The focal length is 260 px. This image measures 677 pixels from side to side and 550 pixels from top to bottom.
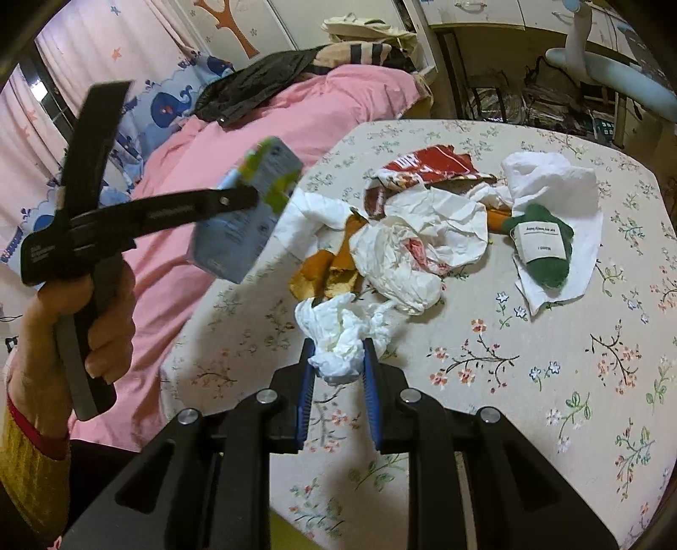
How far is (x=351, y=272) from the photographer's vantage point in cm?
21.2

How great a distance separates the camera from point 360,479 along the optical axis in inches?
4.98

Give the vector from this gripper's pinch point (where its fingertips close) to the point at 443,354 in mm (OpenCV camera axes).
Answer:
(67, 9, 27)

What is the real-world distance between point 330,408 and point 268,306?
115 millimetres

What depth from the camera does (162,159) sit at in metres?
0.90

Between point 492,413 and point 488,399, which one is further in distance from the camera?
point 488,399

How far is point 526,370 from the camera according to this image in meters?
0.12

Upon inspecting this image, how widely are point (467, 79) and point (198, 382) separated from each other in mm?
1673

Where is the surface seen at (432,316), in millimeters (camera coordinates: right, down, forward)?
(66, 23, 175)

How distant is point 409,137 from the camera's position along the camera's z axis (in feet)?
1.07

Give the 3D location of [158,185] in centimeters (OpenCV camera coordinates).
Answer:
(-69.6, -38.2, 77.4)

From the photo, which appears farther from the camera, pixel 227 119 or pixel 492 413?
pixel 227 119

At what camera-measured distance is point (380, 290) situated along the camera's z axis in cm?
18.2

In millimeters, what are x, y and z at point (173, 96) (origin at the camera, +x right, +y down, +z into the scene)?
(-919, -1045, 937)

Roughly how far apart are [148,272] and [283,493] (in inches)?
12.00

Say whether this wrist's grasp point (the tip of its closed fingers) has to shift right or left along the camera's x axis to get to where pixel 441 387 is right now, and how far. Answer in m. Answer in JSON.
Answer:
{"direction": "right", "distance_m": 0.063}

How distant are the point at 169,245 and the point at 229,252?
18.2 centimetres

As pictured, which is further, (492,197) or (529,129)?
(529,129)

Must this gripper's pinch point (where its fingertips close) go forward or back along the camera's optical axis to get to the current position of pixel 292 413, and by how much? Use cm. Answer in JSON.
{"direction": "back", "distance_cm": 5.6}

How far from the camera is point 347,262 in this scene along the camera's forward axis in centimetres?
21.0

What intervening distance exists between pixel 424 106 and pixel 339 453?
0.84m

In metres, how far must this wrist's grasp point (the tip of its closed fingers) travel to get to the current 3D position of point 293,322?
0.10

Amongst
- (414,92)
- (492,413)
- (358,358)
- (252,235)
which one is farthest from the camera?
(414,92)

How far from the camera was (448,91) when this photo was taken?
0.91 meters

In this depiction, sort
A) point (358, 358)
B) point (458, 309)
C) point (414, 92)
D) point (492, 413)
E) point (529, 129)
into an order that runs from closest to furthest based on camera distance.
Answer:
1. point (492, 413)
2. point (358, 358)
3. point (458, 309)
4. point (529, 129)
5. point (414, 92)

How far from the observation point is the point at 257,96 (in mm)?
567

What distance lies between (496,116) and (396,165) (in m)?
1.26
